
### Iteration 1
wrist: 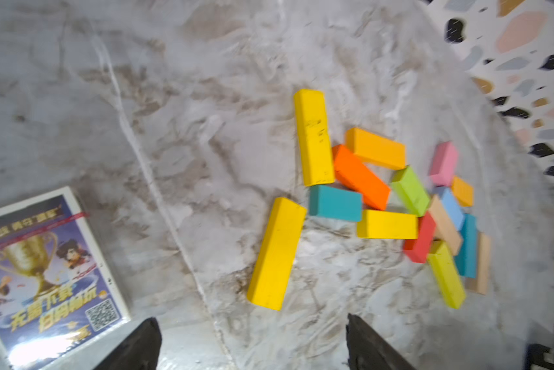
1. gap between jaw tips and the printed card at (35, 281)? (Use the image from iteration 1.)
12.7 cm

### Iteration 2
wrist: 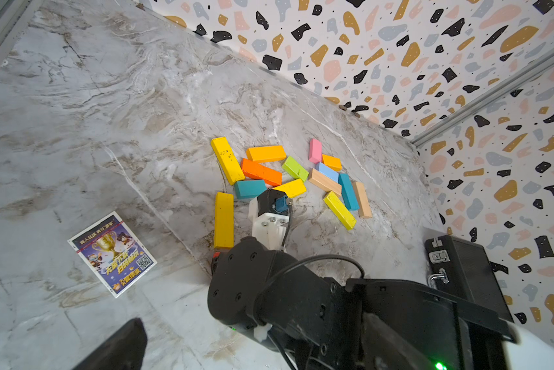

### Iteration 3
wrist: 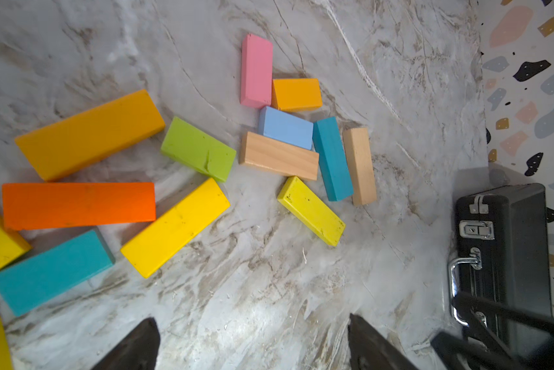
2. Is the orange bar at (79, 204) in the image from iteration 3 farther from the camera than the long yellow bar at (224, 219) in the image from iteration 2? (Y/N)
N
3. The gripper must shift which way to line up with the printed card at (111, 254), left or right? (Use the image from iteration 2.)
Left
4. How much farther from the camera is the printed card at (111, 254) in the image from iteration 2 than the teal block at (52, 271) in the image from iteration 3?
12.9 cm
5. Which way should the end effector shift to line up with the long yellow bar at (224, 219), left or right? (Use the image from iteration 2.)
Left
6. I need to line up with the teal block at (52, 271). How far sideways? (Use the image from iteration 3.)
13.7 cm left
